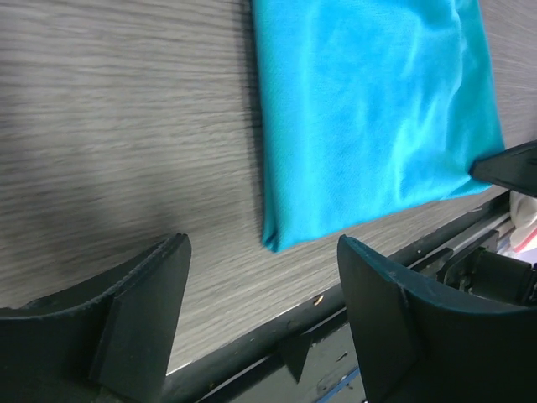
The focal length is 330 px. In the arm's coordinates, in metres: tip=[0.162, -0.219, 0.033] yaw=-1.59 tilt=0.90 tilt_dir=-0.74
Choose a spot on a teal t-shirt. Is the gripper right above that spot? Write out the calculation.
Teal t-shirt: at (369, 117)
Going straight down, the gripper lands at: (227, 228)
Gap right in the picture ≈ 0.090 m
Gap up in the picture ≈ 0.056 m
Picture right, in the arm's axes = (cos(yaw), sin(yaw)) = (cos(-1.59), sin(-1.59)) = (-0.019, -1.000)
Picture up, in the arm's axes = (-sin(yaw), cos(yaw)) = (1.000, -0.019)
Move = gap right * picture right + gap up * picture up = 0.090 * (-0.019, -1.000) + 0.056 * (1.000, -0.019) = (0.054, -0.091) m
Goal = tip + move = (0.162, -0.219) + (0.054, -0.091) = (0.216, -0.310) m
Length of the move = sqrt(0.054^2 + (-0.091)^2) = 0.106 m
Lined up (within 0.02 m)? 0.106 >= 0.02, so no
